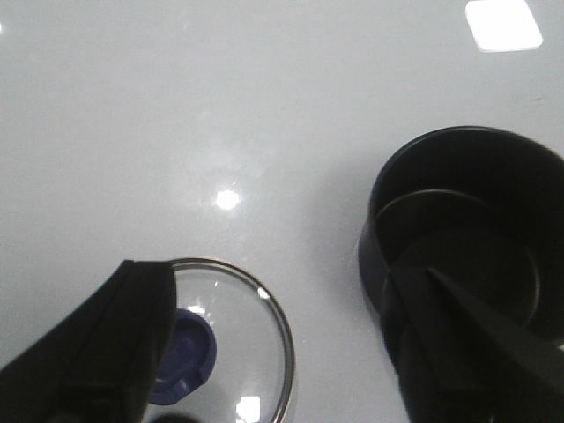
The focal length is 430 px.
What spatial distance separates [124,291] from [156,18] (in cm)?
49.5

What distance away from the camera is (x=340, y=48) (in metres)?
0.499

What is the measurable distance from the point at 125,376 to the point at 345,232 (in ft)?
1.074

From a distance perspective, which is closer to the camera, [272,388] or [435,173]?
[272,388]

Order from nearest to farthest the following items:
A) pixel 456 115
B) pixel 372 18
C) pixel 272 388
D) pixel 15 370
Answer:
1. pixel 15 370
2. pixel 272 388
3. pixel 456 115
4. pixel 372 18

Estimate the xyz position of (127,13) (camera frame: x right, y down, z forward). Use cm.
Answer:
(-18.6, -21.3, 52.0)

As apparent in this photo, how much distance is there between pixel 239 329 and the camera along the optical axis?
34.8 centimetres

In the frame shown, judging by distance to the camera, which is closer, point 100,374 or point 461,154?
point 100,374

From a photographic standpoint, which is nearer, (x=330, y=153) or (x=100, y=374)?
(x=100, y=374)

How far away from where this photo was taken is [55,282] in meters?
0.364

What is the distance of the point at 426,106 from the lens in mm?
461

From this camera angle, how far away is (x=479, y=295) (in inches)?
14.10

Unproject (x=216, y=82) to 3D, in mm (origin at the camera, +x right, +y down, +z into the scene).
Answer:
(-73, -120, 473)

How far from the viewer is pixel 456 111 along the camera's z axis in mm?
459

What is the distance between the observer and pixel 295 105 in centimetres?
46.0

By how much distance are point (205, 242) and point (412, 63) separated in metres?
0.306

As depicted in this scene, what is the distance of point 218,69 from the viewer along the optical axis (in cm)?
48.2

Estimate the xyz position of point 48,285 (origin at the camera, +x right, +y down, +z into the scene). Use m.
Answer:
(-0.195, 0.077, 0.363)

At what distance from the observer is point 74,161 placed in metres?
0.422

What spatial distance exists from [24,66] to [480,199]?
1.620ft

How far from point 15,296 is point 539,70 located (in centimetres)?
56.8

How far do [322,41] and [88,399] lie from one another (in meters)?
0.487

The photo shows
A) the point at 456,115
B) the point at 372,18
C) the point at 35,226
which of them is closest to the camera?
the point at 35,226
